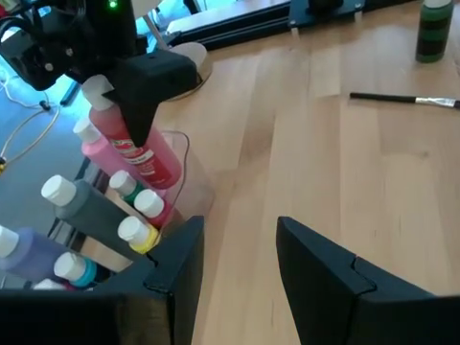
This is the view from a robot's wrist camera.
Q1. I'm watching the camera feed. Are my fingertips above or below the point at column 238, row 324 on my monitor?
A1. above

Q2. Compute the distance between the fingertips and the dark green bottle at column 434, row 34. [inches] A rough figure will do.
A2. 17

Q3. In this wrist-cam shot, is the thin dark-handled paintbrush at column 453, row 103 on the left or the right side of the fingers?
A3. right

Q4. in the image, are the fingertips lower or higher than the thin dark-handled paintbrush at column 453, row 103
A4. lower

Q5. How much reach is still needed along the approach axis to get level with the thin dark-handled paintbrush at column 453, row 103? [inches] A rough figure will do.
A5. 11

